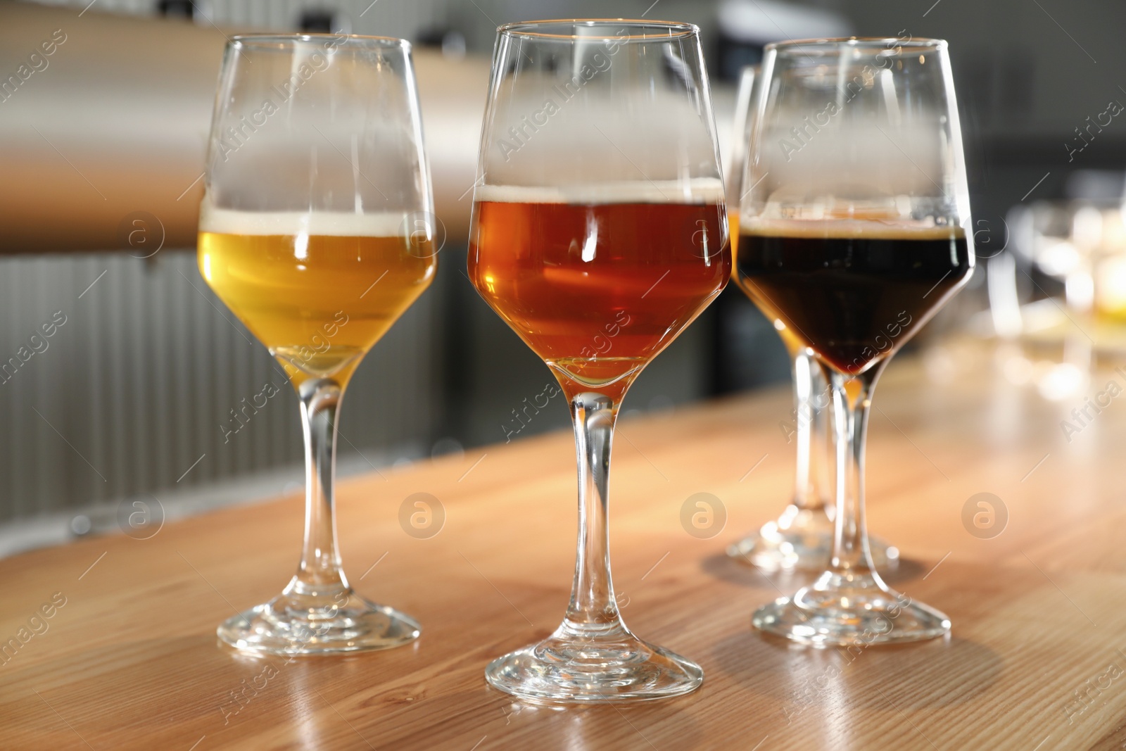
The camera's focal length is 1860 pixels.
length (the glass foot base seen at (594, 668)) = 6.6 centimeters
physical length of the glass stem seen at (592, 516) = 7.3 centimeters
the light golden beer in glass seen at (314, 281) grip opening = 7.3 centimeters
